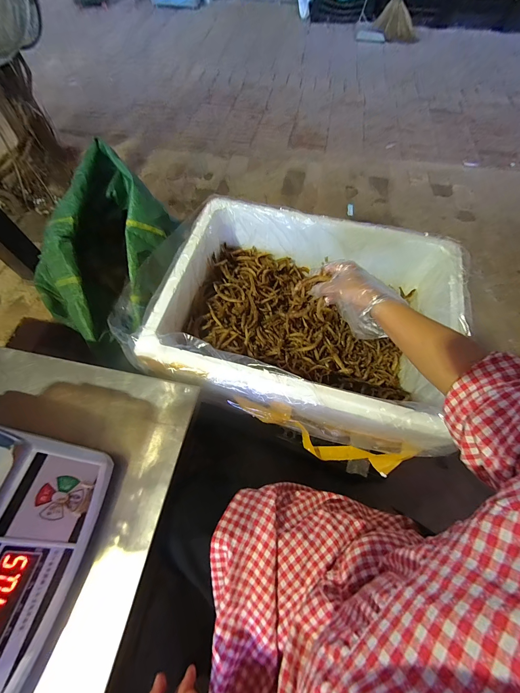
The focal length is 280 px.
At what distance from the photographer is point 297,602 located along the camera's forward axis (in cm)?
37.7

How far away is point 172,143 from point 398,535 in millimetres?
2176

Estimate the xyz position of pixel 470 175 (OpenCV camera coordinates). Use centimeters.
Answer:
(123.7, -100.9, 164.6)

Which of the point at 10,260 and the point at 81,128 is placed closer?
the point at 10,260

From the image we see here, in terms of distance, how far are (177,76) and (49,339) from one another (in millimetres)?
2233

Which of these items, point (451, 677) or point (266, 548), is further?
point (266, 548)

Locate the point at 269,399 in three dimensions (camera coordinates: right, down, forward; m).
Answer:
(0.017, 0.093, 0.487)

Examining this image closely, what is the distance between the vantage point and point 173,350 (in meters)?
0.517

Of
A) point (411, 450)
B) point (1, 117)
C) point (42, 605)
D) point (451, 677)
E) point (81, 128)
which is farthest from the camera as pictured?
point (81, 128)

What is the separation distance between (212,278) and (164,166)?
4.248 ft

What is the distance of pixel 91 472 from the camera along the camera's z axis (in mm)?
377

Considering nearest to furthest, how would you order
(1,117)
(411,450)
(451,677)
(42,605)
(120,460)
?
(451,677) → (42,605) → (120,460) → (411,450) → (1,117)

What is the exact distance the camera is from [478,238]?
1434mm

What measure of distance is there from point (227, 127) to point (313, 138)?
2.074ft

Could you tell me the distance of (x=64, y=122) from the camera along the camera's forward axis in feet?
5.901

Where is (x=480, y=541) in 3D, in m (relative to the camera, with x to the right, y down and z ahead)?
(0.152, 0.134, 0.193)

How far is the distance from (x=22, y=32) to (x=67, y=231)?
1.137 metres

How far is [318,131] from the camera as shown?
81.07 inches

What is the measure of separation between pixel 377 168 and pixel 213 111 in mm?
1140

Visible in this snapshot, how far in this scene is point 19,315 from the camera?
120.3 cm

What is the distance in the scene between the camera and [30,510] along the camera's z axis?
333 mm

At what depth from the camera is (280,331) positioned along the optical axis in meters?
0.707

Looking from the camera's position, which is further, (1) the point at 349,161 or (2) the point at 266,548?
(1) the point at 349,161
